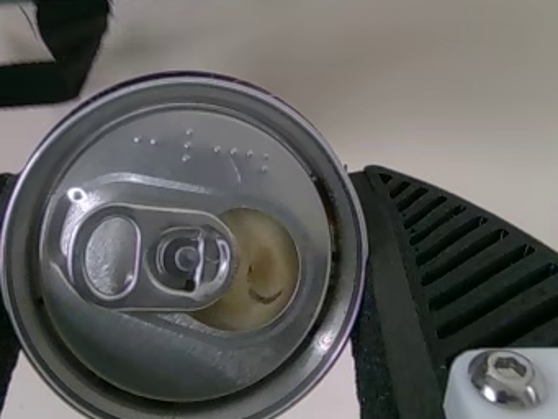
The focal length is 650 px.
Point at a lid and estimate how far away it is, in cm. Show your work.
Location: (182, 249)
Endpoints: (0, 256), (364, 256)
Size in the image = 364 - 0 = 364 px
Actual size ≈ 5.5 cm
Depth = focal length · actual size / size in the image = 650 · 5.5 / 364 = 9.8 cm
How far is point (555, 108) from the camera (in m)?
0.352
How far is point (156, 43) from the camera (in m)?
0.368
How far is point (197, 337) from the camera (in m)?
0.097
